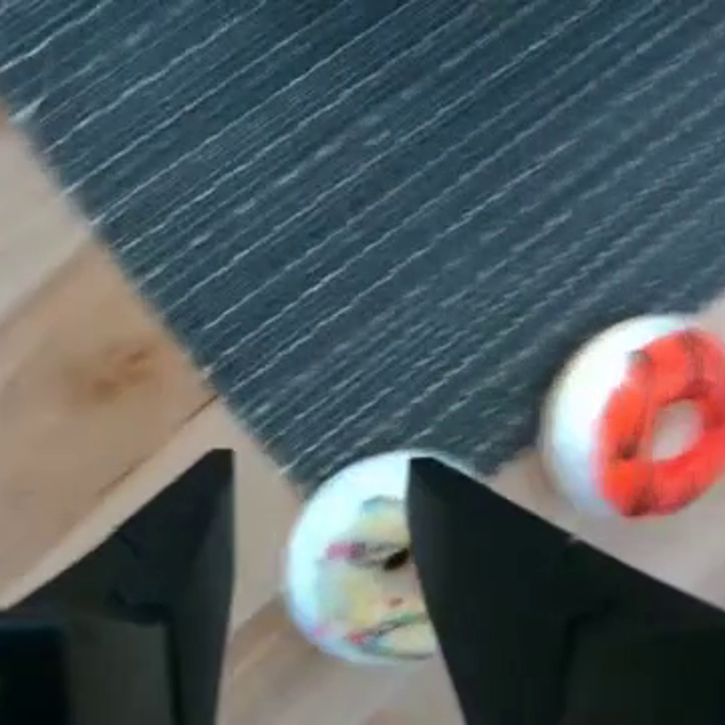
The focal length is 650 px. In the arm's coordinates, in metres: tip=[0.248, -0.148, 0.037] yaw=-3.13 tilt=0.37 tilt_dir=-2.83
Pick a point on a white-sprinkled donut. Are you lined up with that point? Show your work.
White-sprinkled donut: at (335, 542)
Where the gripper would land: (264, 424)
Gap right in the image ≈ 0.015 m
Gap up in the image ≈ -0.028 m
Image right, in the arm's axes = (cos(yaw), sin(yaw)) = (cos(-3.13), sin(-3.13)) = (-1.000, -0.012)
Image up, in the arm's axes = (-sin(yaw), cos(yaw)) = (0.012, -1.000)
Move = gap right * image right + gap up * image up = 0.015 * (-1.000, -0.012) + (-0.028) * (0.012, -1.000) = (-0.015, 0.028) m
Target = tip + move = (0.248, -0.148) + (-0.015, 0.028) = (0.233, -0.120) m
Length of the move = sqrt((-0.015)^2 + 0.028^2) = 0.032 m
Lined up (within 0.02 m)? 0.032 >= 0.02, so no
